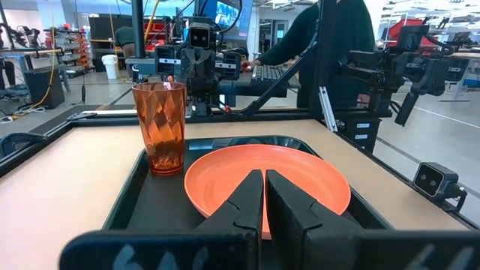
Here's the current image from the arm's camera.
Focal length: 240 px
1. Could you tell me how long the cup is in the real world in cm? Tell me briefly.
Probably 16.4 cm.
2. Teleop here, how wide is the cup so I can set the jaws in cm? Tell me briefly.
7.0 cm, roughly.
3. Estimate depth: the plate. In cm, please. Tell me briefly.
Somewhere near 41.0 cm.
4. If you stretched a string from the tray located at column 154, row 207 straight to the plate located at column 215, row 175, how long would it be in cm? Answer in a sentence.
I'd say 10.8 cm.
